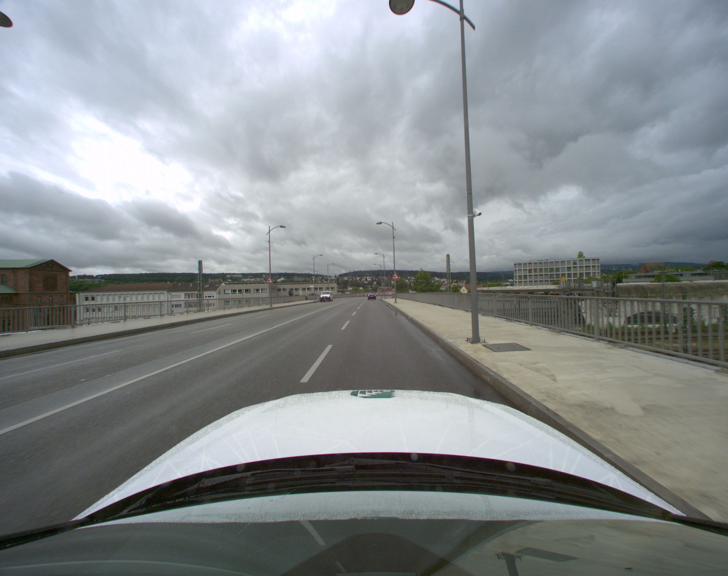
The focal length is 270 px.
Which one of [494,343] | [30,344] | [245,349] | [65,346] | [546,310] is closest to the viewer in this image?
[494,343]

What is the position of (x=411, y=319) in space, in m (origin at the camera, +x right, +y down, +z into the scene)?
(2.03, 1.55, 12.98)

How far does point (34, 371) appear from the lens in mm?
5562

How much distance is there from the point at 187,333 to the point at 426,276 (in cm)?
4648

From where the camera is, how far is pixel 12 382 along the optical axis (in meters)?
4.85

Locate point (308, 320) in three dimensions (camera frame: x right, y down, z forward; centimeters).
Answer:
(-303, 169, 1373)

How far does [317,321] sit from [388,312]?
5.80m

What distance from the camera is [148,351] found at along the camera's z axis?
279 inches

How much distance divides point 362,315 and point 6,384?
12.4 metres

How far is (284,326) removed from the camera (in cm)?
1152

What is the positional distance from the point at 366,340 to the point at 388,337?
738 mm

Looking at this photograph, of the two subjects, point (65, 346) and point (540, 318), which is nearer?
point (540, 318)

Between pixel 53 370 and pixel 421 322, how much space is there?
1010cm

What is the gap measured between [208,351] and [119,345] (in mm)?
3926

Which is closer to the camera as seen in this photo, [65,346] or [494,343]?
[494,343]

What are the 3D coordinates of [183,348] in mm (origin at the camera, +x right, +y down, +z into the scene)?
(-4989, 1651, 7318)

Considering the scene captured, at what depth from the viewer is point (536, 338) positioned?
21.6 ft

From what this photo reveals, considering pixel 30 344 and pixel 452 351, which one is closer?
pixel 452 351

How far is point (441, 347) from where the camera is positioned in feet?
23.2

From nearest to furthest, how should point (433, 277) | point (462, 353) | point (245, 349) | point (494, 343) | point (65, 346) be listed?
1. point (462, 353)
2. point (494, 343)
3. point (245, 349)
4. point (65, 346)
5. point (433, 277)

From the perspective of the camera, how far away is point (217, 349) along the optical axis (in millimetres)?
7030

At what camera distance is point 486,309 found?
11.8m

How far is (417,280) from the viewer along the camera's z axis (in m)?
54.6
